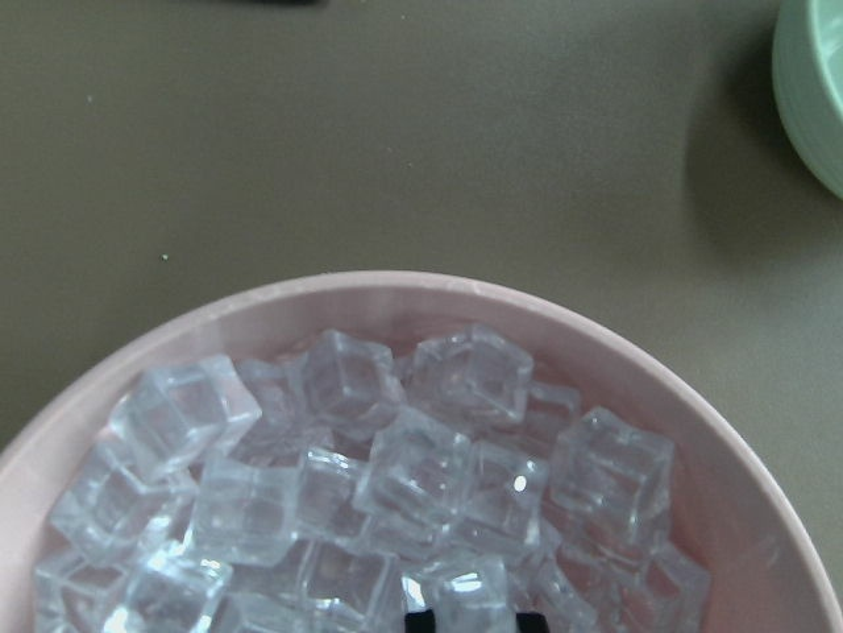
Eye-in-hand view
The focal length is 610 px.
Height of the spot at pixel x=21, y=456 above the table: 9.6 cm
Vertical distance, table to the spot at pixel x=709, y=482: 8.2 cm
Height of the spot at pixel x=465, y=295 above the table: 9.4 cm
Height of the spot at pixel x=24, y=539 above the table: 8.0 cm
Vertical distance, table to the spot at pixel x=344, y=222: 0.0 cm
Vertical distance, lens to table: 22.8 cm
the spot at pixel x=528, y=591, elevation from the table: 5.3 cm
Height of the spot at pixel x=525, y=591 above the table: 5.3 cm
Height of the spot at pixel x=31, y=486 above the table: 8.8 cm
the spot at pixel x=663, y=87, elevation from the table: 0.0 cm
